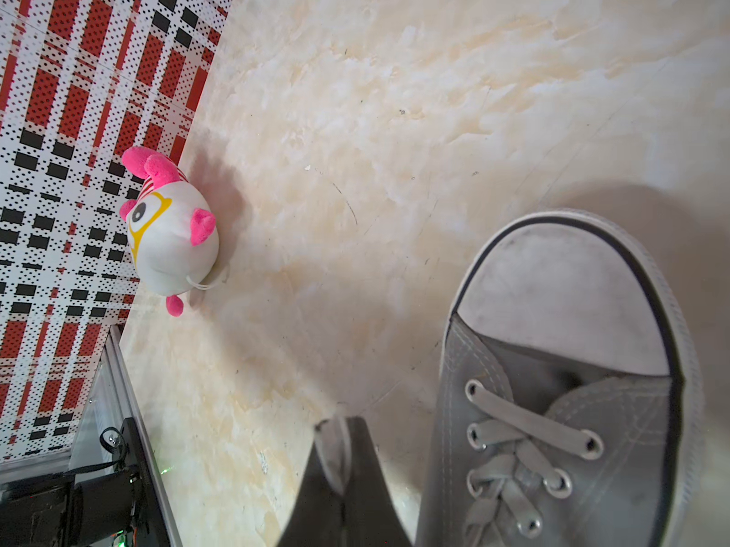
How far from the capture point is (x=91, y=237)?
1.609 feet

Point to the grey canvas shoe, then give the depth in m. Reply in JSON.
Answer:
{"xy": [561, 379], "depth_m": 0.119}

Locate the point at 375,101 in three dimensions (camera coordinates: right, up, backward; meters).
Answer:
(0.008, 0.129, -0.246)

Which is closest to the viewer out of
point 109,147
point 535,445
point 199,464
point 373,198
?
point 535,445

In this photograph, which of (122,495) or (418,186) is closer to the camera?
(418,186)

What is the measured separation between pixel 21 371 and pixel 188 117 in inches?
20.35

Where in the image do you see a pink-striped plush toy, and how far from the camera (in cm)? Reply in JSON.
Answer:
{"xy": [171, 231], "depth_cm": 29.7}

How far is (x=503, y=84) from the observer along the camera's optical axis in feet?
0.618

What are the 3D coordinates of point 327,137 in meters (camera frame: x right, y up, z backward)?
(-0.034, 0.115, -0.272)

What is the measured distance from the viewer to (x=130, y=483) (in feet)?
1.172

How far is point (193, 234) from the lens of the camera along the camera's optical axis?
303 millimetres

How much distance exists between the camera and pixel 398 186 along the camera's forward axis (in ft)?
0.723

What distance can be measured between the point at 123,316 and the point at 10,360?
0.556ft

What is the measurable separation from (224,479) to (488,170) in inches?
13.21

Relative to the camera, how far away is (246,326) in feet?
0.996

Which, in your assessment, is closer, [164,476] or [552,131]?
[552,131]

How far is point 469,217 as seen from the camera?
0.618ft

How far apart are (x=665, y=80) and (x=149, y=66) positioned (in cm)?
61.8

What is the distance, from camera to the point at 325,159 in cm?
27.0
